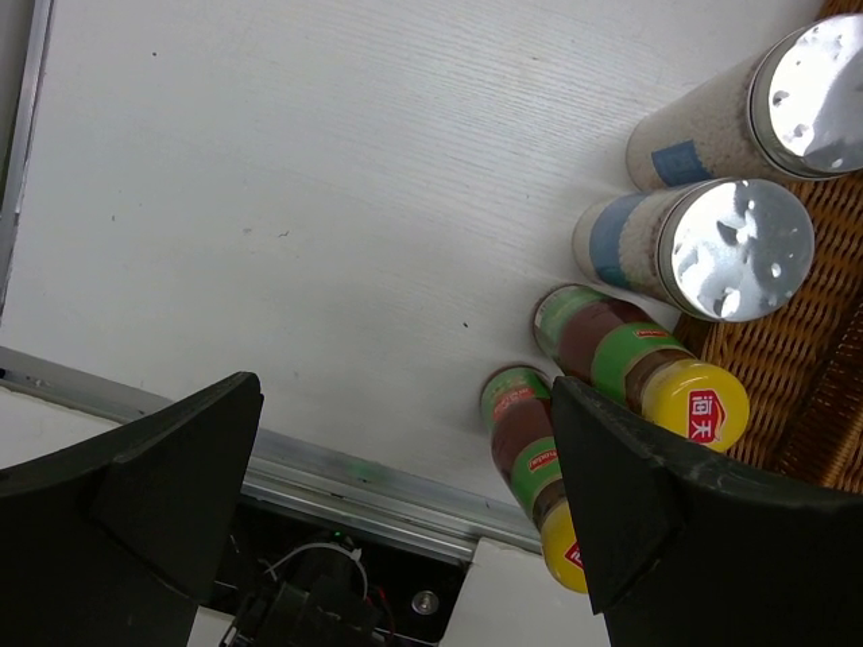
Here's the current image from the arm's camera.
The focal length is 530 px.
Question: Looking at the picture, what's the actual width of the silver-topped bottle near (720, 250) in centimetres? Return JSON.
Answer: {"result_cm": 5.3}

